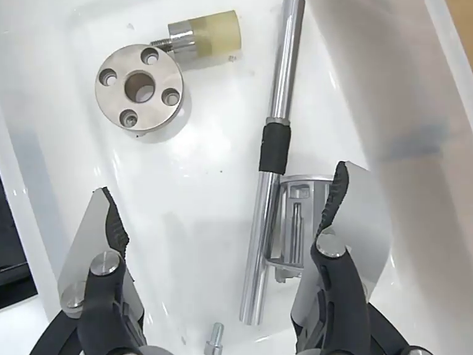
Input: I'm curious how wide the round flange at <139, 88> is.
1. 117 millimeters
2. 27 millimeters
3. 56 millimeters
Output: 3
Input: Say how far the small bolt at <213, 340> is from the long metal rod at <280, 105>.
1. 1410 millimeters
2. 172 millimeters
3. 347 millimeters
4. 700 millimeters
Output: 2
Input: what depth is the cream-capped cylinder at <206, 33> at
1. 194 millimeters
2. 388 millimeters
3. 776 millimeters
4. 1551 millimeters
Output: 1
